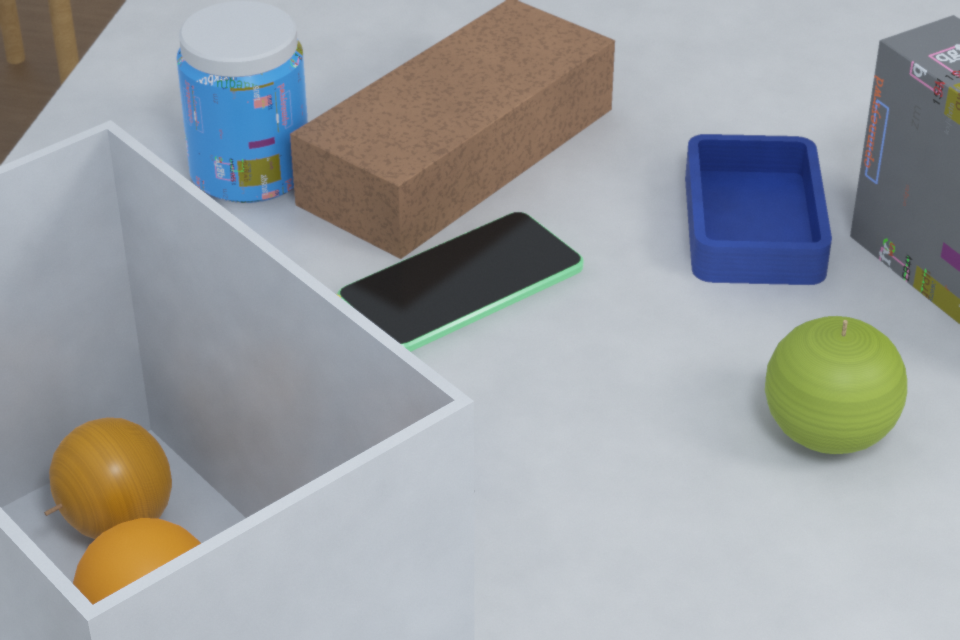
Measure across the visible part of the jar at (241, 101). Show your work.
Real size: about 8.4 cm
Edges: (182, 109), (305, 94)
Apparent size = sqrt((305 - 182)^2 + (109 - 94)^2) = 124 px
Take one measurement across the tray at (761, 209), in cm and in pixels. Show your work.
Real size: about 9.3 cm
Edges: (687, 209), (826, 209)
Apparent size = 826 - 687 = 139 px
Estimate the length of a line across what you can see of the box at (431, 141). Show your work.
Real size: about 25.5 cm
Edges: (315, 215), (603, 35)
Apparent size = sqrt((603 - 315)^2 + (215 - 35)^2) = 340 px
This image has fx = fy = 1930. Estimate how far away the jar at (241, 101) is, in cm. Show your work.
Distance from the camera = focal length * real size / apparent size = 1930 * 8.4 / 124 = 130.7 cm
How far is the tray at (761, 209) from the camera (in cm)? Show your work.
Distance from the camera = focal length * real size / apparent size = 1930 * 9.3 / 139 = 129.1 cm
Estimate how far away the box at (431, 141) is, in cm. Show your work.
Distance from the camera = focal length * real size / apparent size = 1930 * 25.5 / 340 = 144.8 cm
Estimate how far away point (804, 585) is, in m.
1.074
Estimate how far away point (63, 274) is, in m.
1.061
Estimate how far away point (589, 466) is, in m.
1.148
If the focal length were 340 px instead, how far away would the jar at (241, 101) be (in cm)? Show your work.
Distance from the camera = focal length * real size / apparent size = 340 * 8.4 / 124 = 23.0 cm
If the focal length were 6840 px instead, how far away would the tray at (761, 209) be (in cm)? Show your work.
Distance from the camera = focal length * real size / apparent size = 6840 * 9.3 / 139 = 457.6 cm
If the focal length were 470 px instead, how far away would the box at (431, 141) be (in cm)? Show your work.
Distance from the camera = focal length * real size / apparent size = 470 * 25.5 / 340 = 35.2 cm
